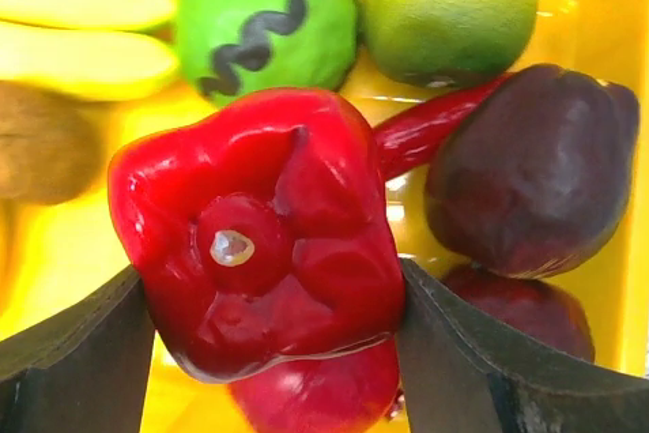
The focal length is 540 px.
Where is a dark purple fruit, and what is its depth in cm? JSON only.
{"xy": [528, 184], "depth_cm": 18.4}
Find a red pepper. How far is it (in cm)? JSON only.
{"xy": [249, 218], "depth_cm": 11.8}
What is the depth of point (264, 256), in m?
0.119
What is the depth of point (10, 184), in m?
0.240
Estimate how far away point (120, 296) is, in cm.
10.7
